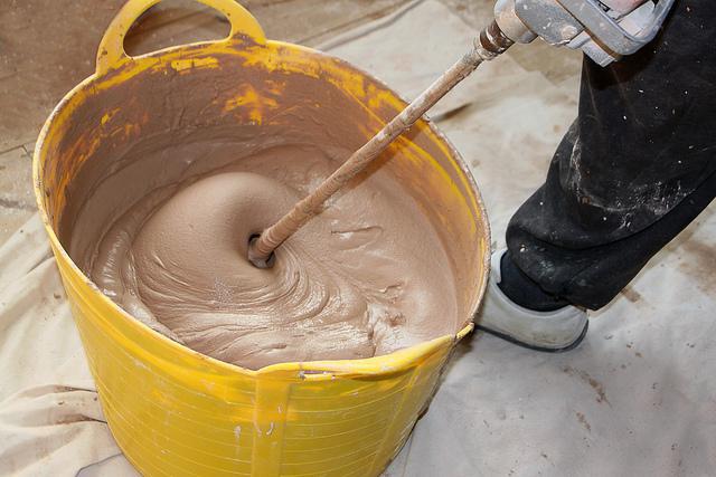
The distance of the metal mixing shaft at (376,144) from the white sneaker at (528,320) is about 0.4 metres.
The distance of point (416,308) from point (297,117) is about 0.3 metres.
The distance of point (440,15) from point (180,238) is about 0.8 metres.
